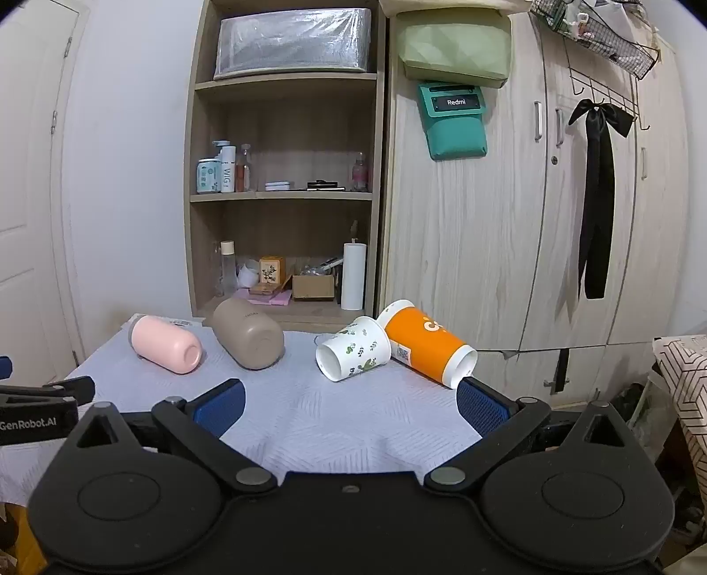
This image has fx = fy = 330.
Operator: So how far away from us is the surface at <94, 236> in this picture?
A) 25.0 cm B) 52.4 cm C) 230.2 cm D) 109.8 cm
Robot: D
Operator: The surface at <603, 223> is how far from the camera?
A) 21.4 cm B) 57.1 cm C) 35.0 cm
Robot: B
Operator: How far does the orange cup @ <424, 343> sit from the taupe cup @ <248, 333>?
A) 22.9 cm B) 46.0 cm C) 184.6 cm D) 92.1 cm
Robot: A
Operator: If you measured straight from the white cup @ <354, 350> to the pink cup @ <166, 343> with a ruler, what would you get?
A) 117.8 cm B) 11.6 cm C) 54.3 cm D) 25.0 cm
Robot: D
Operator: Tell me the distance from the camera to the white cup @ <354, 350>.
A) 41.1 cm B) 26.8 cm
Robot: A
